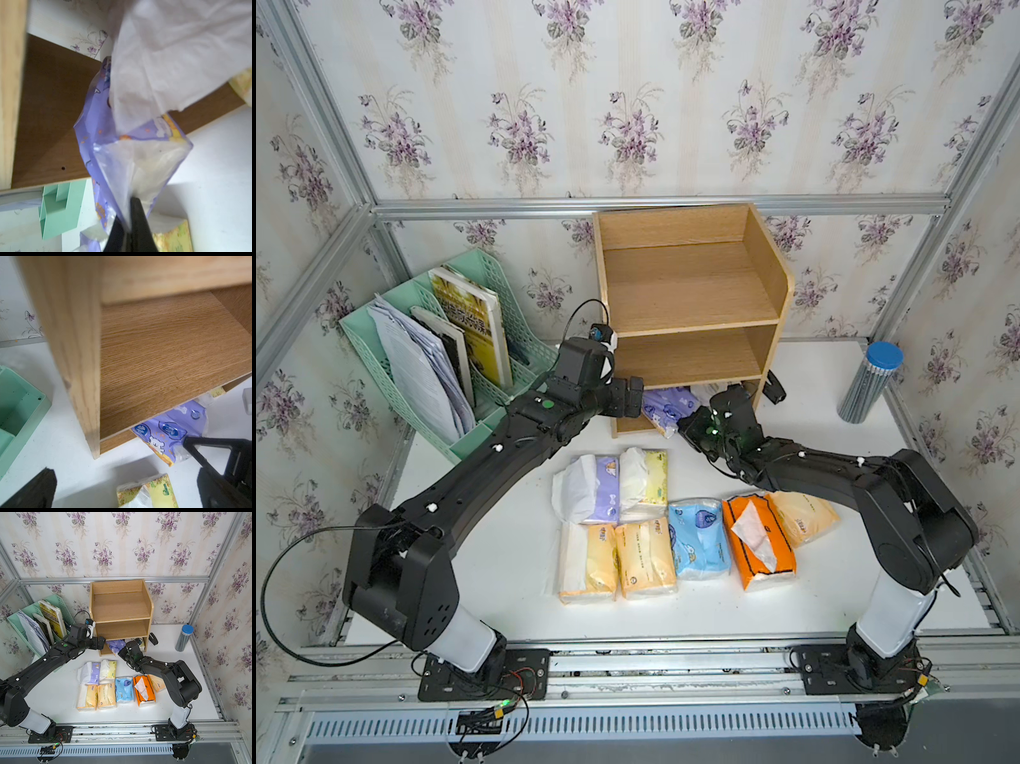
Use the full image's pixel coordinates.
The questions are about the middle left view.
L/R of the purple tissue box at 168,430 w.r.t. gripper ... right
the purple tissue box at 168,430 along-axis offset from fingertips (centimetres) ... 13.4
